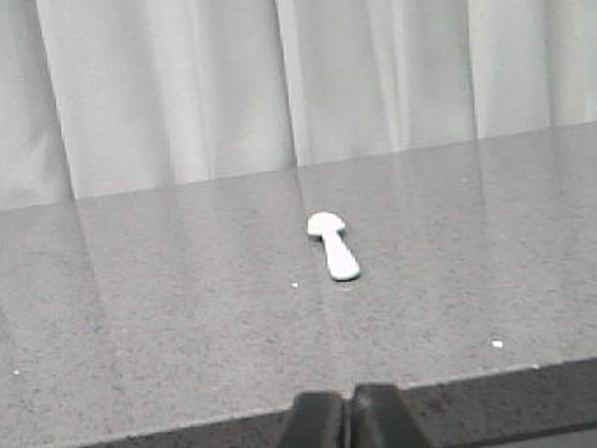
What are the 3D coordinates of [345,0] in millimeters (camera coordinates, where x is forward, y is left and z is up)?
(1037, -57, 267)

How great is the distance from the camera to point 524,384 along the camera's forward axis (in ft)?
1.504

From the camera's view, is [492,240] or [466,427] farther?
[492,240]

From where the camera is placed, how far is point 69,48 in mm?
1022

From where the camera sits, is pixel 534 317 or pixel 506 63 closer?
pixel 534 317

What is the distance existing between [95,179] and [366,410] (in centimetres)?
99.1

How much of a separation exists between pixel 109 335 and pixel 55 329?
2.06 inches

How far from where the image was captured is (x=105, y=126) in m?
1.051

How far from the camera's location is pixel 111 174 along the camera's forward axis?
1.064 m

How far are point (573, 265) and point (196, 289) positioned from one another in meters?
0.277

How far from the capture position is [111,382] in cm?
51.9

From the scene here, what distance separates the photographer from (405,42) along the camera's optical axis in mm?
1030

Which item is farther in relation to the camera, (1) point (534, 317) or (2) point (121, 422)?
(1) point (534, 317)

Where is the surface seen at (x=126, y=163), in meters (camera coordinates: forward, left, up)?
(1.065, 0.207, 0.073)

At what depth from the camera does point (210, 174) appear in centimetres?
107.0

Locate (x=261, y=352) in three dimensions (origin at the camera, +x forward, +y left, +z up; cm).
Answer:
(52.7, 2.2, -7.8)

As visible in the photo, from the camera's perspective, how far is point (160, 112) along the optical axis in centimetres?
106.6

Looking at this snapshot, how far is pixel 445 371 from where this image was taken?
1.522ft

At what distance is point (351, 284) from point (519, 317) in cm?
14.2

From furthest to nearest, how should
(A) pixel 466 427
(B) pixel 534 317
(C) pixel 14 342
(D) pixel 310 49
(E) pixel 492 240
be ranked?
(D) pixel 310 49 > (E) pixel 492 240 > (C) pixel 14 342 > (B) pixel 534 317 > (A) pixel 466 427

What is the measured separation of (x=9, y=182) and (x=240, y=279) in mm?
498

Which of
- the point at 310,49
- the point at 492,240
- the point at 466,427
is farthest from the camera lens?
the point at 310,49

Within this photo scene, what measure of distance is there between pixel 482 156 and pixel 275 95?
26.2 centimetres
